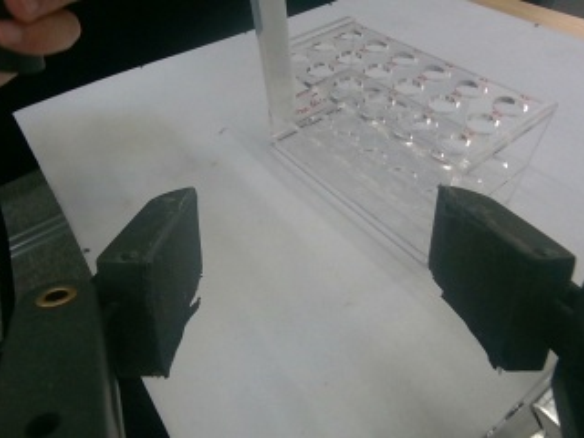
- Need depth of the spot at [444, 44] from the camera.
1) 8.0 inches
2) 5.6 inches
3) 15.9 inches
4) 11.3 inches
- 3
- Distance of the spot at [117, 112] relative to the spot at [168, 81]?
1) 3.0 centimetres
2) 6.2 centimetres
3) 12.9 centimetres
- 2
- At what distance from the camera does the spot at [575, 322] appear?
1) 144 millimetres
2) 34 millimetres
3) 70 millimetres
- 3
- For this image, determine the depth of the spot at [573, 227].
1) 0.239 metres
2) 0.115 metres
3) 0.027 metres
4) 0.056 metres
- 1
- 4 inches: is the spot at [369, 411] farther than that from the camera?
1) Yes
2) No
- 1
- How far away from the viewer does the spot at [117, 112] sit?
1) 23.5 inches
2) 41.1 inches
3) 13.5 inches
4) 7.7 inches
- 3
